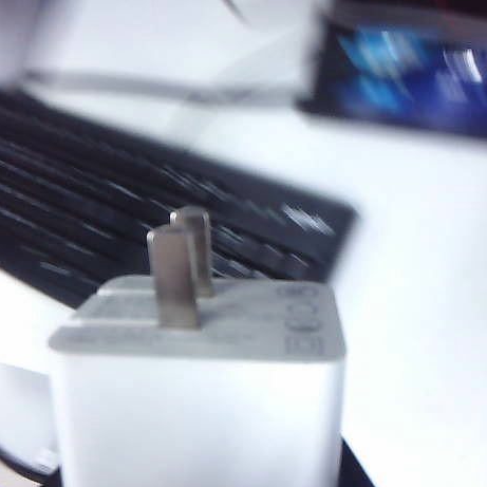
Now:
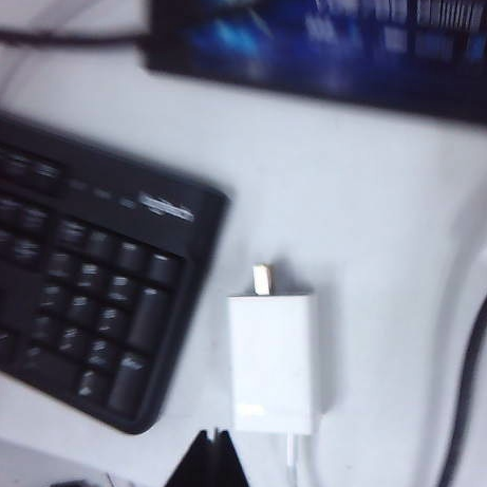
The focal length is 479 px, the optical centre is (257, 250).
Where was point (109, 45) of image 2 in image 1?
[272, 99]
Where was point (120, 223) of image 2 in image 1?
[274, 232]
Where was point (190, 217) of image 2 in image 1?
[331, 228]
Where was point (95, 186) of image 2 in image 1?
[257, 203]
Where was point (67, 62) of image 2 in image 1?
[238, 113]
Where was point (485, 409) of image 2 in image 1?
out of view
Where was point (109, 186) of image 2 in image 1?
[267, 204]
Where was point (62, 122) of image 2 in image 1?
[232, 156]
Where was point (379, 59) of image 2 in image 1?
out of view
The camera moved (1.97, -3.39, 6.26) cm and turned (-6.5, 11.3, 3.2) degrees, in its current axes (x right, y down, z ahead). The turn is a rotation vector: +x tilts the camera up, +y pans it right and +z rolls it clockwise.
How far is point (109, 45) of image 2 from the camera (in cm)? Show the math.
Same point in image 1: (272, 99)
Lens distortion: small
With the camera's turn undone = (272, 99) rotated by (6.5, -11.3, -3.2) degrees = (165, 36)
Parallax in x = 165 - 109 = 56 px
Pixels from centre = 165 - 257 = -92 px
Depth = (focal length × move right - pixels from centre × move ahead) / parallax = (479 × 1.97 - (-92) × 6.26) / 56 = (943.63 - (-575.92)) / 56 = 1519.55 / 56 = 27.1 cm
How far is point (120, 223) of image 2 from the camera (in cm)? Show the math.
Same point in image 1: (274, 232)
Lens distortion: small
With the camera's turn undone = (274, 232) rotated by (6.5, -11.3, -3.2) degrees = (176, 178)
Parallax in x = 176 - 120 = 56 px
Pixels from centre = 176 - 257 = -81 px
Depth = (focal length × move right - pixels from centre × move ahead) / parallax = (479 × 1.97 - (-81) × 6.26) / 56 = (943.63 - (-507.06)) / 56 = 1450.69 / 56 = 25.9 cm
